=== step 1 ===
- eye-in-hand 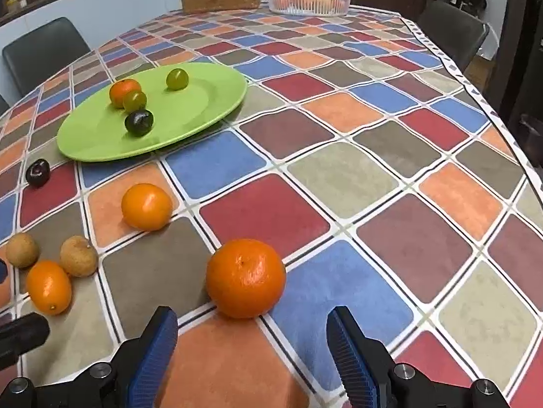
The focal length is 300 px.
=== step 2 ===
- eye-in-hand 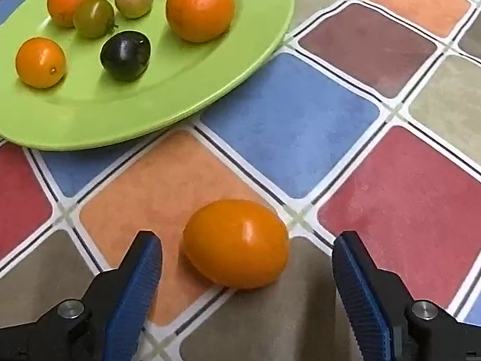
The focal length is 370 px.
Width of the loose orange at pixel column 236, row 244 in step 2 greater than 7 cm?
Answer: No.
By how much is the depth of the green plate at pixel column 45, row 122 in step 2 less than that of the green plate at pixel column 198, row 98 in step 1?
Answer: 14.4 cm.
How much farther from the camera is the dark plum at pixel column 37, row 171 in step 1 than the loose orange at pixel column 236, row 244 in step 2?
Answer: 12.2 cm.
